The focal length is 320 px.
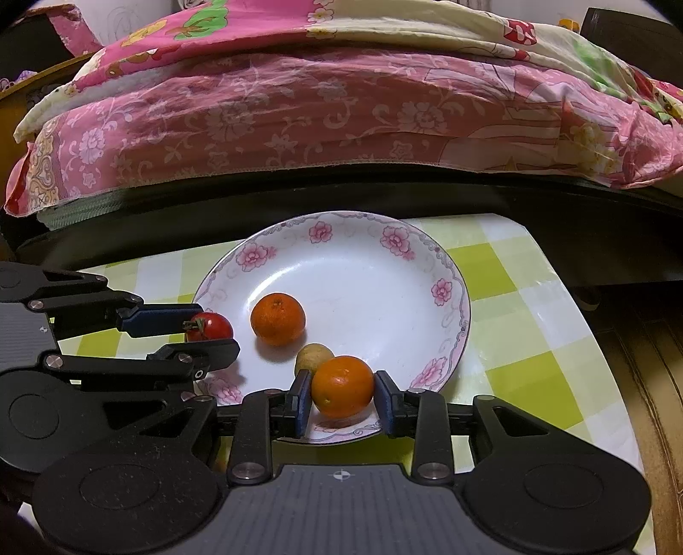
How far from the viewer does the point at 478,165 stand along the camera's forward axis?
0.835 feet

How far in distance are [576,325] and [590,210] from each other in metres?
0.193

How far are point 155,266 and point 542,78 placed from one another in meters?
0.437

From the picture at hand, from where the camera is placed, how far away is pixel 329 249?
25.9 centimetres

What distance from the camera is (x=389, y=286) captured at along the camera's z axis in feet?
0.758

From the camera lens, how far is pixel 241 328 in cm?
22.1

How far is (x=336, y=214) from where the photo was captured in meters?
0.256

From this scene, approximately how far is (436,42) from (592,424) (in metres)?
0.337

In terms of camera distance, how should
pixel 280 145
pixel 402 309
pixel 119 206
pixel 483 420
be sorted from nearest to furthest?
1. pixel 483 420
2. pixel 402 309
3. pixel 280 145
4. pixel 119 206

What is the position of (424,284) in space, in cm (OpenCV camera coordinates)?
(5.7, -1.1, 21.9)

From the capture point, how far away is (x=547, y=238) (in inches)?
12.20

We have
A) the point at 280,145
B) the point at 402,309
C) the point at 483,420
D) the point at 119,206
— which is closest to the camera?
the point at 483,420

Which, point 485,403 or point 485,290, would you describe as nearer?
point 485,403

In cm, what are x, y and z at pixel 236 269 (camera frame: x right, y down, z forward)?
(-8.4, -2.5, 23.8)

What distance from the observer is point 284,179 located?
267mm

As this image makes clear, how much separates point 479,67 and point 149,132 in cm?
31.3

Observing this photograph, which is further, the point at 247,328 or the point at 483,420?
the point at 247,328

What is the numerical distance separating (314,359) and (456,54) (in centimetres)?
29.9

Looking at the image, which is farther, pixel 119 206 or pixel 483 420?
pixel 119 206

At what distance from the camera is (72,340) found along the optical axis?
228 mm

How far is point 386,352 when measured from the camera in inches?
7.80

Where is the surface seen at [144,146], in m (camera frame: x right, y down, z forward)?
(-0.188, -0.146, 0.230)

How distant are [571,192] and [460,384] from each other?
26.1cm
